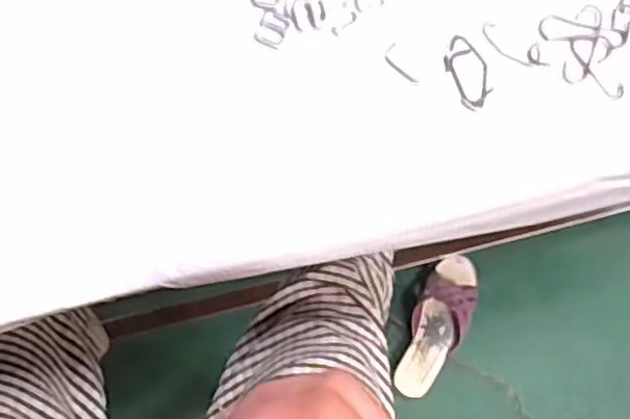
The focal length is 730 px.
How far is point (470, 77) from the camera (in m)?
0.367
